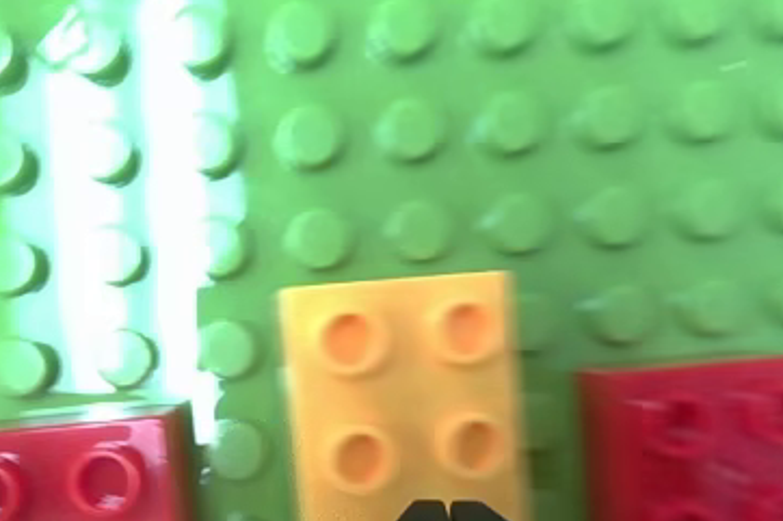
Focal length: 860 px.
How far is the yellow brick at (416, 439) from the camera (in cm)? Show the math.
True size ≈ 3.2 cm
Endpoints: (295, 451), (521, 430)
Apparent size = √((521 - 295)² + (451 - 430)²) = 227 px
Distance from the camera = focal length · true size / apparent size = 860 · 3.2 / 227 = 12.1 cm
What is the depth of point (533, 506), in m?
0.142
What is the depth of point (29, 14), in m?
0.131
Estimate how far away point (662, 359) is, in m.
0.142
